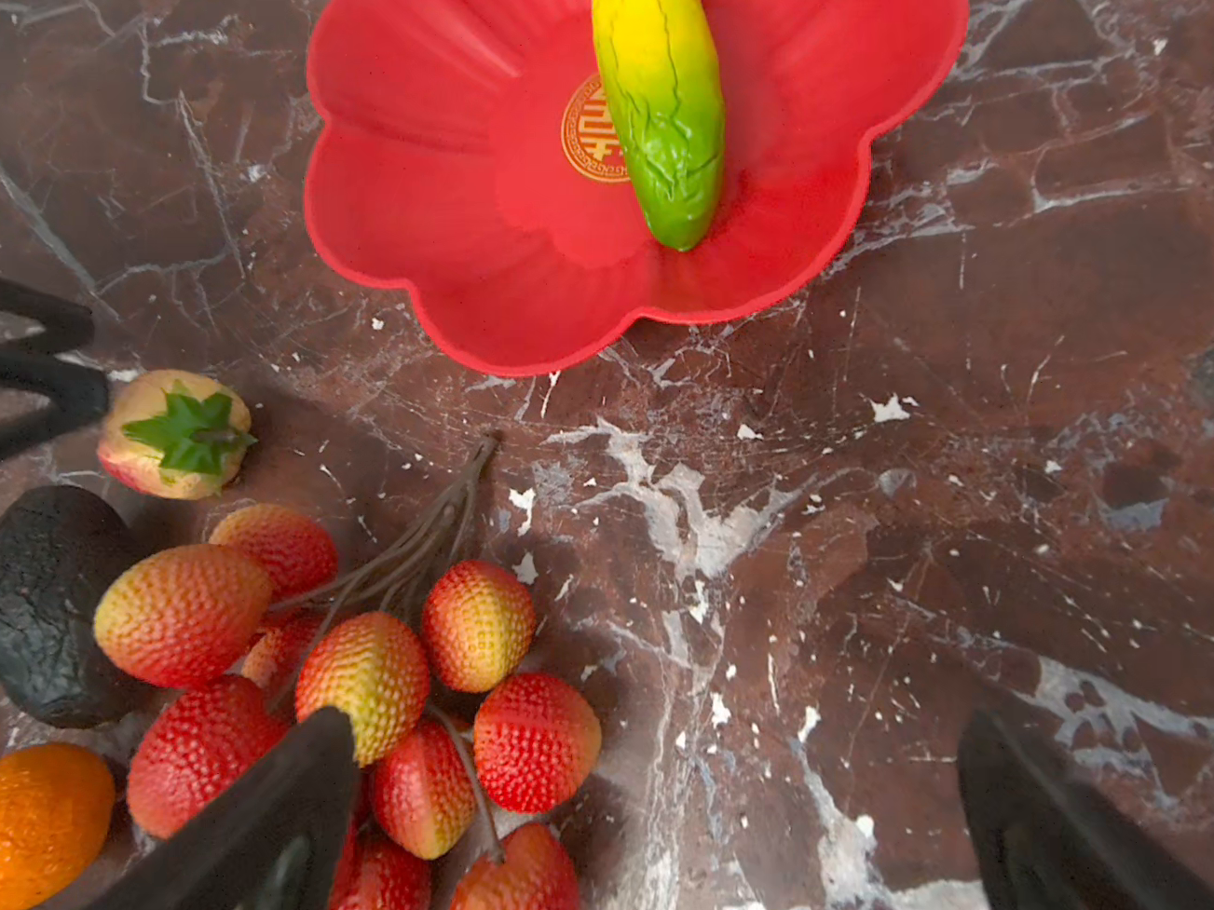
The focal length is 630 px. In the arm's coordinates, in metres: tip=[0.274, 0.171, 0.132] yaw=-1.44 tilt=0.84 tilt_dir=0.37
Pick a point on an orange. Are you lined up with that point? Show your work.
Orange: pixel (36, 805)
Going straight down, the gripper lands at: (744, 667)
Error right in the image ≈ -0.238 m
Error up in the image ≈ -0.041 m
Image right, in the arm's axes = (cos(yaw), sin(yaw)) = (cos(-1.44), sin(-1.44)) = (0.130, -0.991)
Image up, in the arm's axes = (-sin(yaw), cos(yaw)) = (0.991, 0.130)
Move = error right * image right + error up * image up = -0.238 * (0.130, -0.991) + (-0.041) * (0.991, 0.130) = (-0.072, 0.231) m
New position = tip + move = (0.274, 0.171) + (-0.072, 0.231) = (0.202, 0.402) m
Distance to move = sqrt((-0.072)^2 + 0.231^2) = 0.242 m
Lined up (within 0.02 m)? 0.242 >= 0.02, so no
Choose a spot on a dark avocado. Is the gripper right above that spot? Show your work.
Dark avocado: pixel (55, 552)
Going straight down, the gripper lands at: (744, 667)
Error right in the image ≈ -0.255 m
Error up in the image ≈ 0.038 m
Image right, in the arm's axes = (cos(yaw), sin(yaw)) = (cos(-1.44), sin(-1.44)) = (0.130, -0.991)
Image up, in the arm's axes = (-sin(yaw), cos(yaw)) = (0.991, 0.130)
Move = error right * image right + error up * image up = -0.255 * (0.130, -0.991) + 0.038 * (0.991, 0.130) = (0.005, 0.258) m
New position = tip + move = (0.274, 0.171) + (0.005, 0.258) = (0.279, 0.429) m
Distance to move = sqrt(0.005^2 + 0.258^2) = 0.258 m
Lined up (within 0.02 m)? 0.258 >= 0.02, so no
